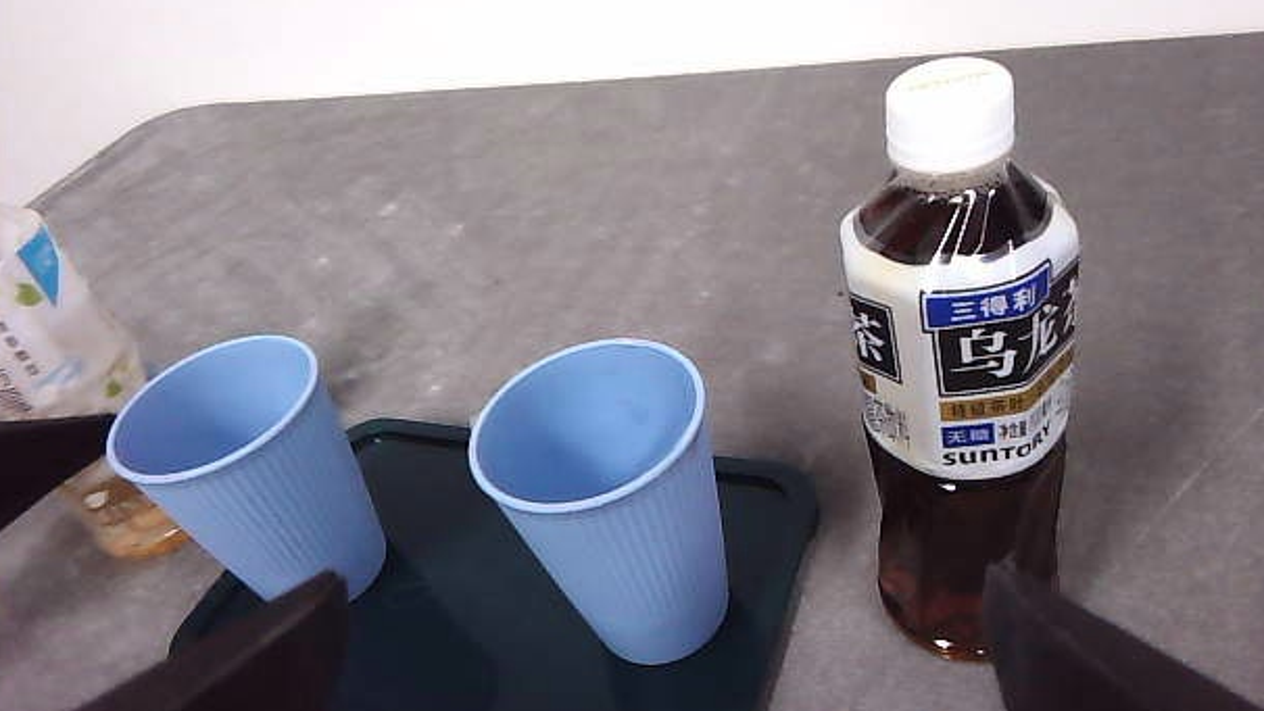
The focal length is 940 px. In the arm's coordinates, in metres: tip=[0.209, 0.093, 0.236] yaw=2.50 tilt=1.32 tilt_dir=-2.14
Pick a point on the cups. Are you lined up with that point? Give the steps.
Cups: pixel (242, 461)
Going straight down, the gripper lands: below the picture
Offset right in the picture ≈ -0.185 m
Offset up in the picture ≈ 0.176 m
Picture right, in the arm's axes = (cos(yaw), sin(yaw)) = (cos(2.50), sin(2.50)) = (-0.801, 0.598)
Picture up, in the arm's axes = (-sin(yaw), cos(yaw)) = (-0.598, -0.801)
Move = offset right * picture right + offset up * picture up = -0.185 * (-0.801, 0.598) + 0.176 * (-0.598, -0.801) = (0.043, -0.252) m
Goal = tip + move = (0.209, 0.093) + (0.043, -0.252) = (0.252, -0.159) m
Length of the move = sqrt(0.043^2 + (-0.252)^2) = 0.256 m
Lined up (within 0.02 m)? 0.256 >= 0.02, so no
